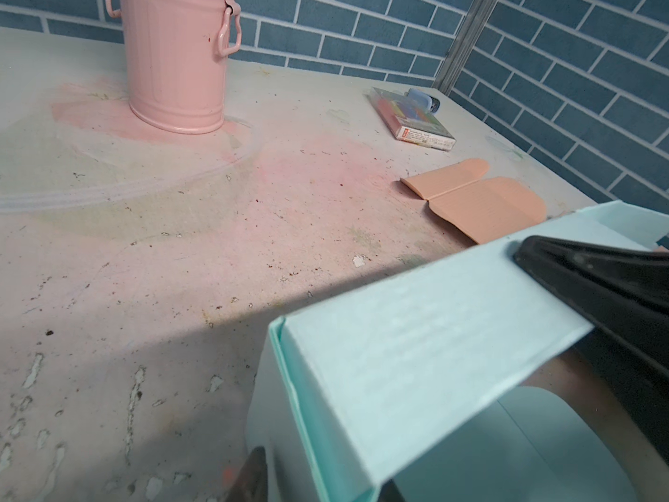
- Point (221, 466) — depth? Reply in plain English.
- I'd estimate 137 millimeters.
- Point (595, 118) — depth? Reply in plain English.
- I'd estimate 645 millimeters.
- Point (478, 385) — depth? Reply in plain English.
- I'd estimate 74 millimeters.
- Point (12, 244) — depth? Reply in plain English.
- I'd estimate 177 millimeters.
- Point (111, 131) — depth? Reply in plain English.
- I'd estimate 282 millimeters.
